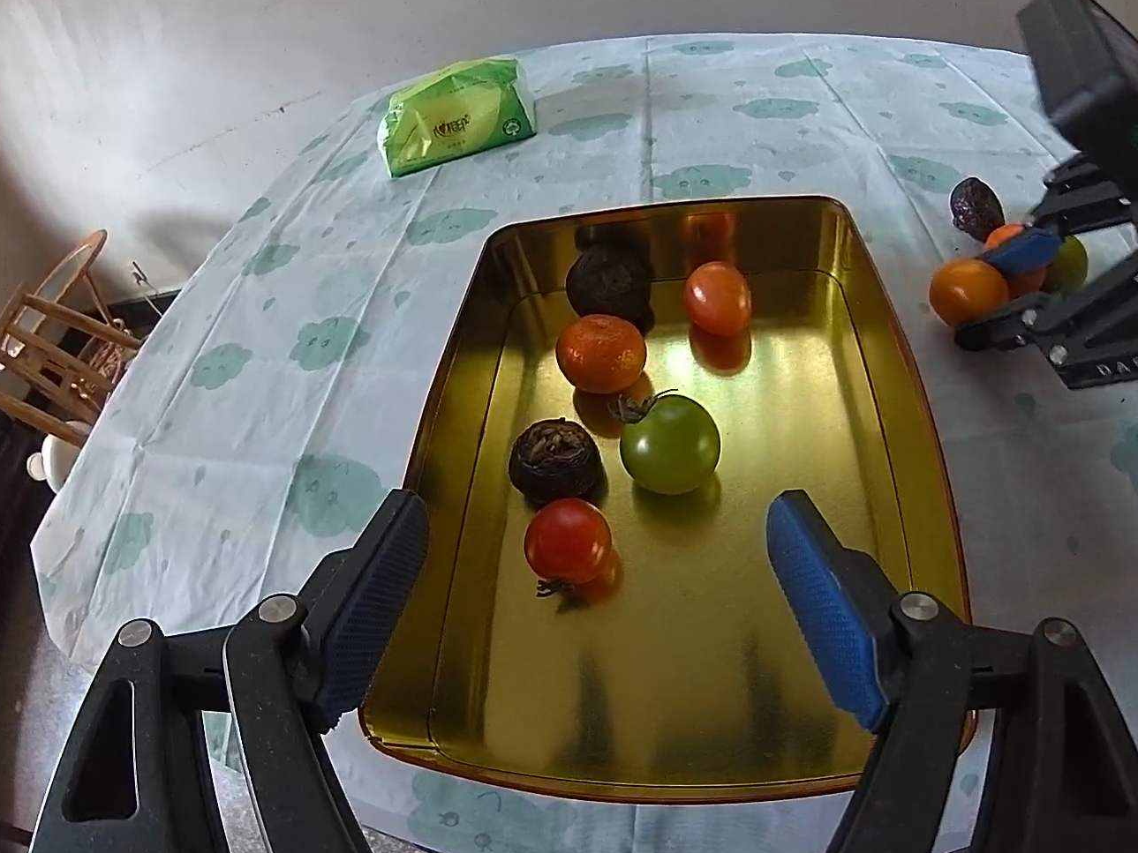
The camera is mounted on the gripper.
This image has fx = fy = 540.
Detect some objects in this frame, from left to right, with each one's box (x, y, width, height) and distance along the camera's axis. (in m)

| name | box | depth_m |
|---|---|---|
| gold metal tray | [360, 197, 608, 605] | 0.158 |
| green tissue pack | [377, 57, 159, 120] | 0.413 |
| dark brown dried mushroom | [509, 418, 94, 87] | 0.203 |
| red tomato | [524, 498, 88, 87] | 0.177 |
| dark brown dried mushroom | [566, 244, 85, 79] | 0.257 |
| green tomato | [620, 393, 100, 102] | 0.186 |
| red tomato | [684, 262, 68, 74] | 0.236 |

